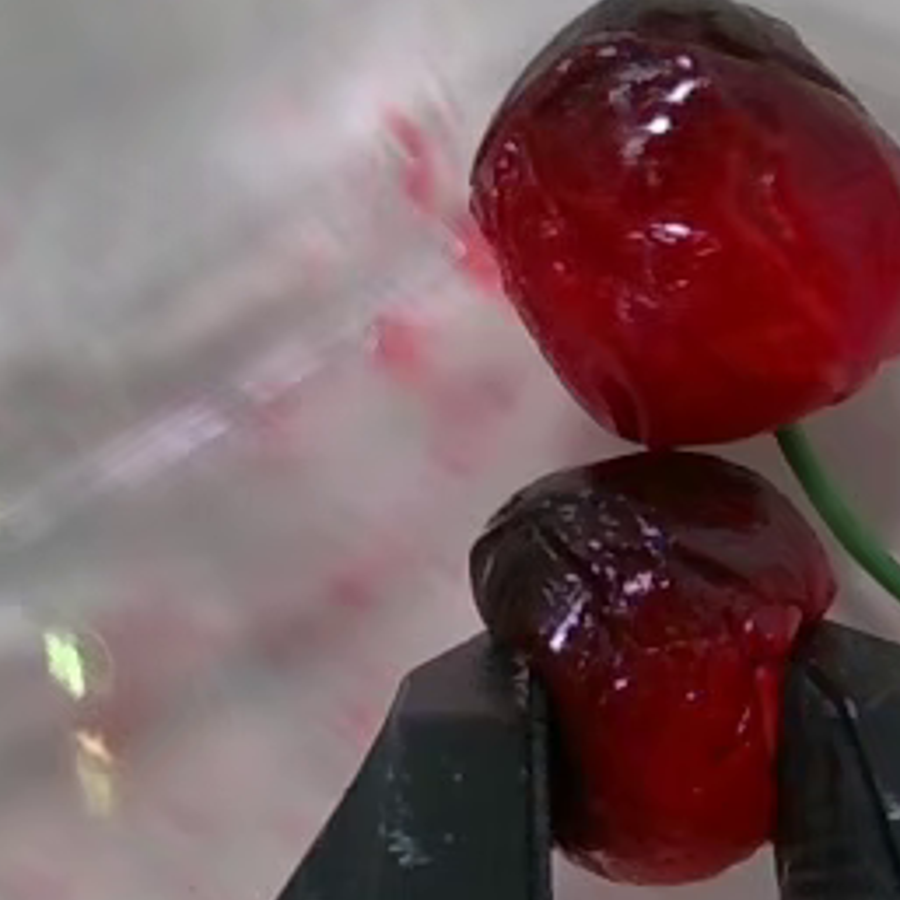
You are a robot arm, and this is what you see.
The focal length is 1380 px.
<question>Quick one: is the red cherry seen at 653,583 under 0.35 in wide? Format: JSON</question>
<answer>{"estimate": false}</answer>
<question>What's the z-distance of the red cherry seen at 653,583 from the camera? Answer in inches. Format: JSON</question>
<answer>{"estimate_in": 3.4}</answer>
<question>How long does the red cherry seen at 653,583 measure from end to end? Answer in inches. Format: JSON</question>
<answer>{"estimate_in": 1.1}</answer>
